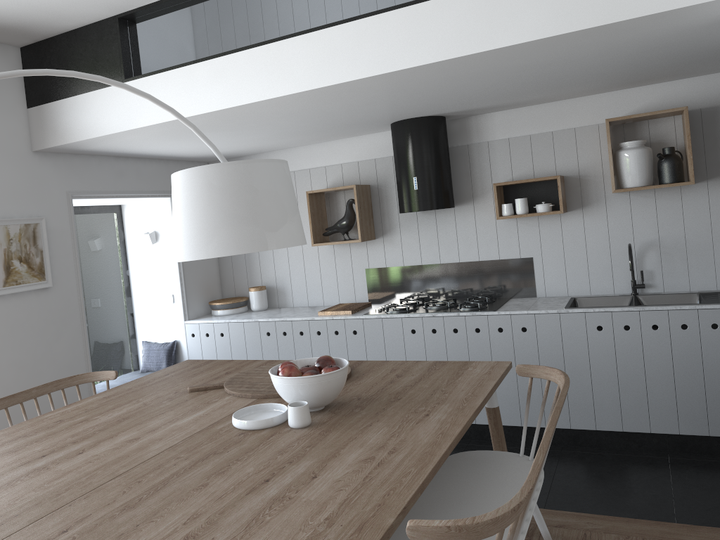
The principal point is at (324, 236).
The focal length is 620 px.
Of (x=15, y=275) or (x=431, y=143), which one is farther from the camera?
(x=431, y=143)

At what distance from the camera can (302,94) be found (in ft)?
10.8

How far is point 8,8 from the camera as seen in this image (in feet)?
11.4

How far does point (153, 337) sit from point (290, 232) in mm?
3934

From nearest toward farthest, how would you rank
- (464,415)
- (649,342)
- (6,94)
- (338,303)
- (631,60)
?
(464,415) → (631,60) → (649,342) → (6,94) → (338,303)

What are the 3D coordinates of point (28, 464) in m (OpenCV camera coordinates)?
(-1.01, 0.78, 2.13)

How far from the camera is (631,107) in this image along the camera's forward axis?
423cm

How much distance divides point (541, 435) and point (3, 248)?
366 cm

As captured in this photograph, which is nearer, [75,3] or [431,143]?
[75,3]

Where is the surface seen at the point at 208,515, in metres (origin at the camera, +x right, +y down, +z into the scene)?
(-0.29, 0.71, 1.59)

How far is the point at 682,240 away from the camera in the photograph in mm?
4135

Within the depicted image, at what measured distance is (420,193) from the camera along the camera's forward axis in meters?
4.50

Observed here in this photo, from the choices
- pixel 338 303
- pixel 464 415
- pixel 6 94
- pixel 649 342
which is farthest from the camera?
pixel 338 303

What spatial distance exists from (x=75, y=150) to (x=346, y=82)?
221cm

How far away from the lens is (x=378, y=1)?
10.1 feet

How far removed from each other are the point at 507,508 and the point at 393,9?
7.62 feet

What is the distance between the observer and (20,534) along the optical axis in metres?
1.60

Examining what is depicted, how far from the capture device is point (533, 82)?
3642 millimetres

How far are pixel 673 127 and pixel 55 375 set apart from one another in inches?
174

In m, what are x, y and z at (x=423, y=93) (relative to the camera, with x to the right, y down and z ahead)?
(0.57, -0.83, 3.60)

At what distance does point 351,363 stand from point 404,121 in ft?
6.82

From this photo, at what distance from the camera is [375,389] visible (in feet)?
8.53

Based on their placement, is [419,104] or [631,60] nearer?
[631,60]
